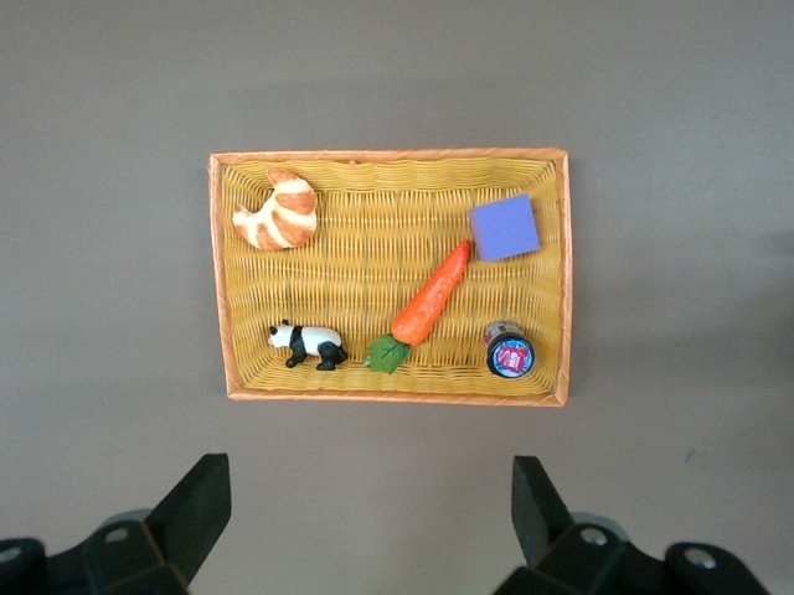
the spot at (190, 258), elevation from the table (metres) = 0.00
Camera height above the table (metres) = 0.59
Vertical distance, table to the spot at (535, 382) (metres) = 0.04
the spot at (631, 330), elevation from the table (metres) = 0.00
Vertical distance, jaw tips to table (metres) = 0.44
